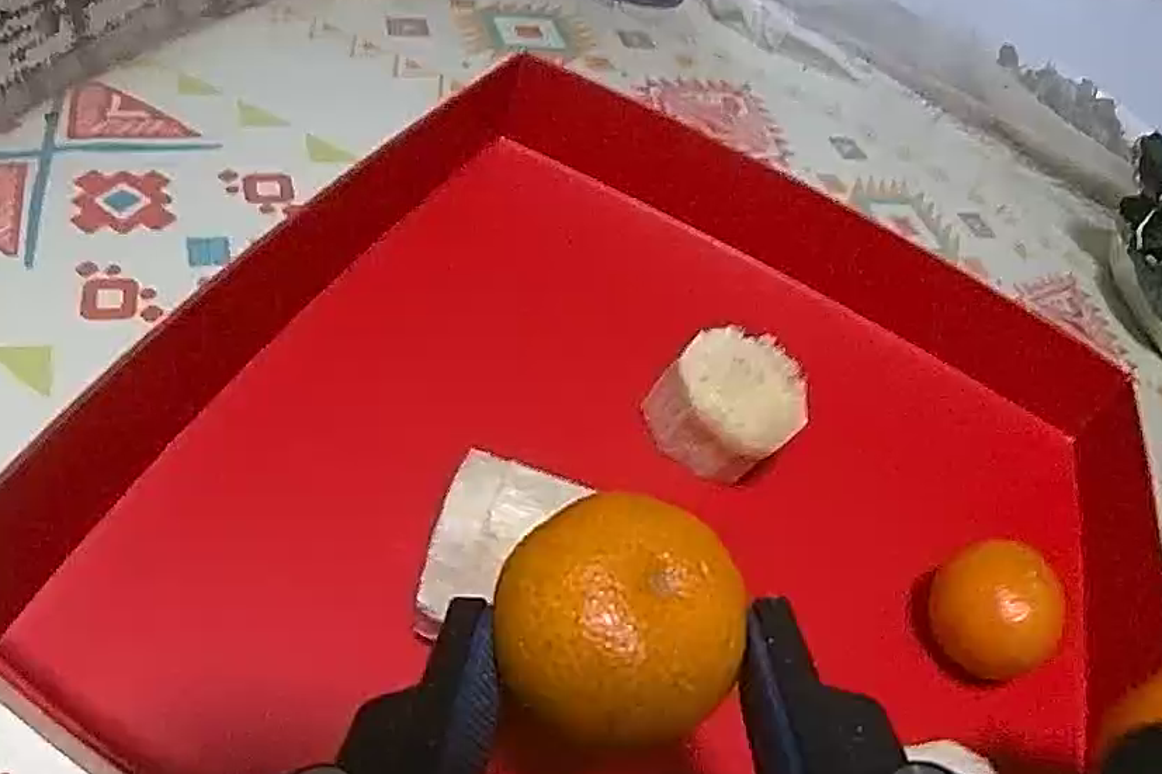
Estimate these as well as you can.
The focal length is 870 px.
The width across the mandarin works out to 3 centimeters.
A string stretched from the mandarin @ (623, 617) to the red tray @ (290, 346) would measure 13 centimeters.
Checking the mandarin against the red tray, the one with less depth is the mandarin.
